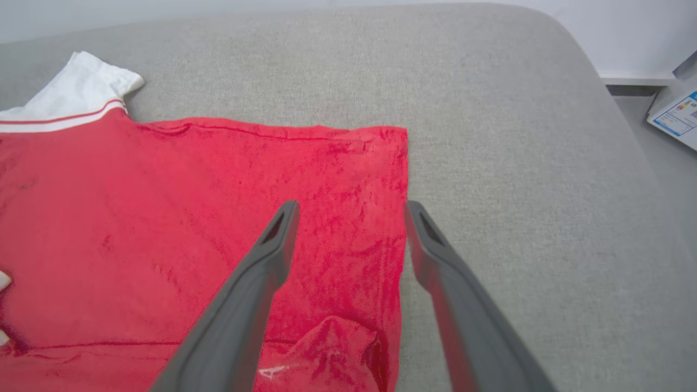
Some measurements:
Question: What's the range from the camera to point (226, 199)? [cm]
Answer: 21.7

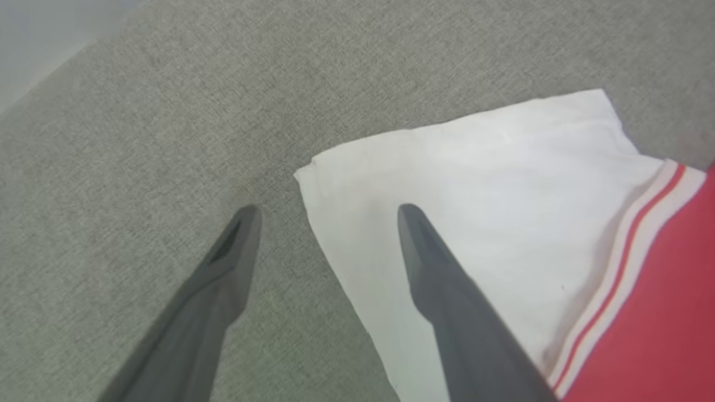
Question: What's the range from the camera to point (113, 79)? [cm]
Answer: 15.9

